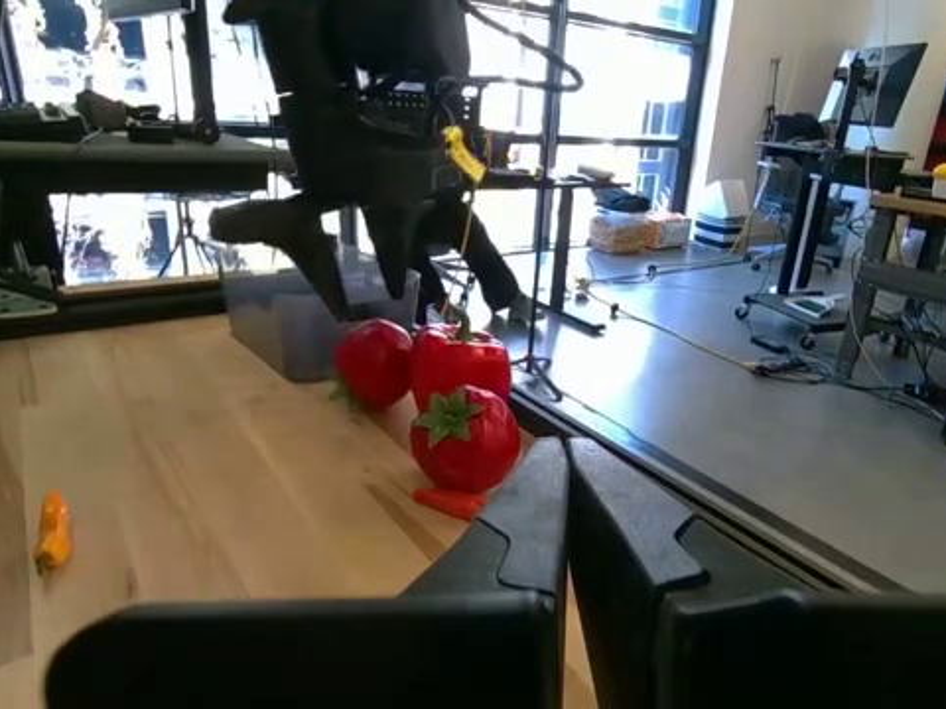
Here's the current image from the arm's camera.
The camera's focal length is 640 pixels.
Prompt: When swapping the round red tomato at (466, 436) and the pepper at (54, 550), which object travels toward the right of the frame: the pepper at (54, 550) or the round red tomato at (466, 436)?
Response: the pepper

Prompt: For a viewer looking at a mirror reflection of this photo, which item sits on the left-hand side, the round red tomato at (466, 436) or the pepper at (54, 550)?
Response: the round red tomato

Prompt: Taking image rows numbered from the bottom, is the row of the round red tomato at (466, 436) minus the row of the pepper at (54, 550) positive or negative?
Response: positive

